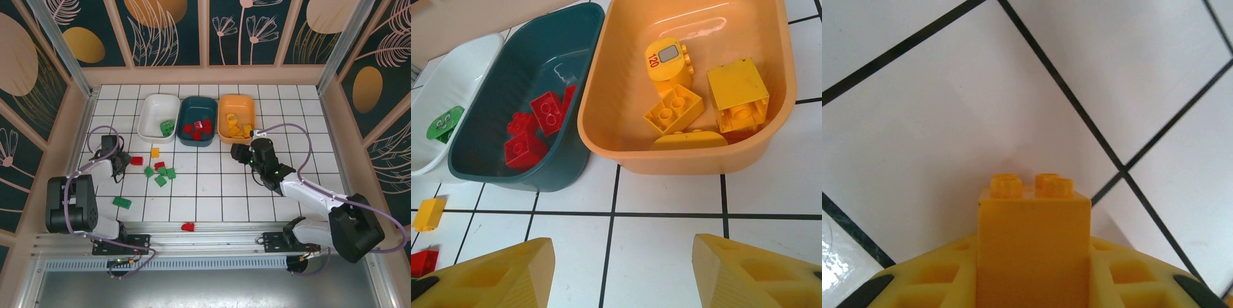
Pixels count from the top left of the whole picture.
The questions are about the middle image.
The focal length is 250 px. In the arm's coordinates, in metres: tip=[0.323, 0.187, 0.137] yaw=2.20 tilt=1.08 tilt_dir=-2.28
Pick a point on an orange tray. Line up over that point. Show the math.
Orange tray: at (604, 137)
Going straight down, the gripper lands at: (689, 283)
Gap right in the image ≈ -0.055 m
Gap up in the image ≈ 0.129 m
Image right, in the arm's axes = (cos(yaw), sin(yaw)) = (cos(2.20), sin(2.20)) = (-0.589, 0.808)
Image up, in the arm's axes = (-sin(yaw), cos(yaw)) = (-0.808, -0.589)
Move = gap right · image right + gap up · image up = -0.055 · (-0.589, 0.808) + 0.129 · (-0.808, -0.589) = (-0.072, -0.120) m
Goal = tip + move = (0.323, 0.187) + (-0.072, -0.120) = (0.251, 0.067) m
Distance to move = √((-0.072)² + (-0.120)²) = 0.140 m
Lined up to begin with (within 0.02 m)? 0.140 ≥ 0.02, so no
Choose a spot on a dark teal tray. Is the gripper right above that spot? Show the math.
Dark teal tray: at (508, 84)
Going straight down, the gripper lands at: (689, 283)
Gap right in the image ≈ -0.201 m
Gap up in the image ≈ 0.259 m
Image right, in the arm's axes = (cos(yaw), sin(yaw)) = (cos(2.20), sin(2.20)) = (-0.589, 0.808)
Image up, in the arm's axes = (-sin(yaw), cos(yaw)) = (-0.808, -0.589)
Move = gap right · image right + gap up · image up = -0.201 · (-0.589, 0.808) + 0.259 · (-0.808, -0.589) = (-0.091, -0.315) m
Goal = tip + move = (0.323, 0.187) + (-0.091, -0.315) = (0.232, -0.128) m
Distance to move = √((-0.091)² + (-0.315)²) = 0.328 m
Lined up (within 0.02 m)? 0.328 ≥ 0.02, so no
